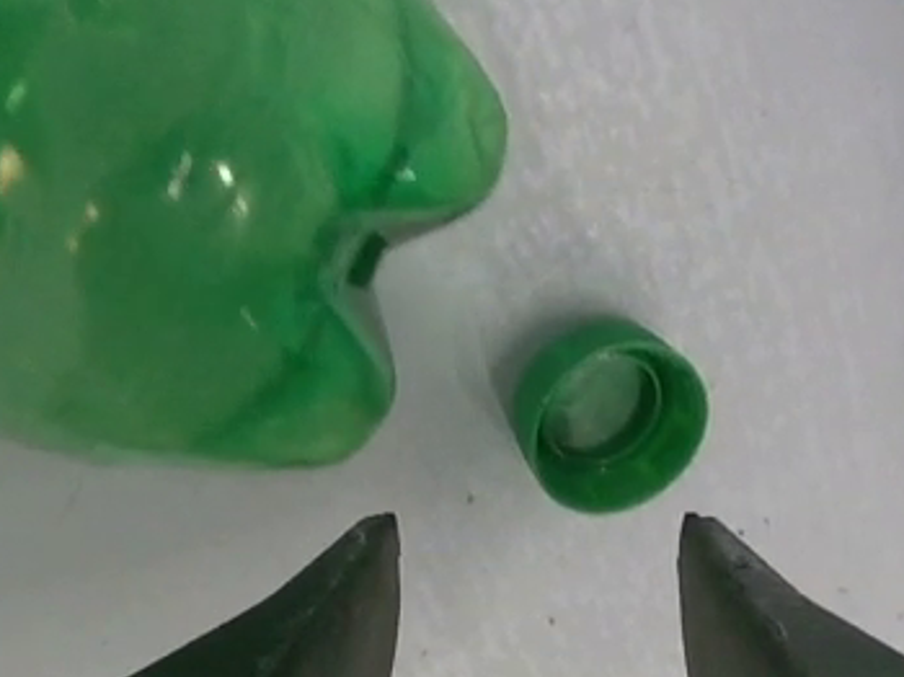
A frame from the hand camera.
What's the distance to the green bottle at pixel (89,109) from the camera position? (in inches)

2.9 in.

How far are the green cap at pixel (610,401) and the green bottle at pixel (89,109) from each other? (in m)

0.107 m.

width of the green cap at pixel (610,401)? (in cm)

3.0 cm.

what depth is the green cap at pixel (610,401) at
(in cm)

16.9 cm.

